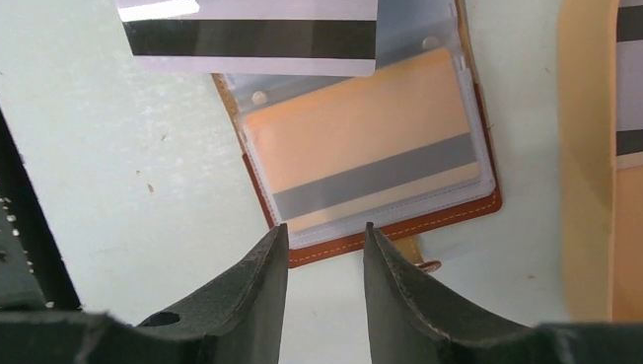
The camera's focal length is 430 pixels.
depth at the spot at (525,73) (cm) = 17.6
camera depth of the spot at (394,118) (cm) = 17.1
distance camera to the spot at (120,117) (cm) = 19.0
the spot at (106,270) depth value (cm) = 21.1
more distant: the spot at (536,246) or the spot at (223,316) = spot at (536,246)
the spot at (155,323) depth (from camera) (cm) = 7.0
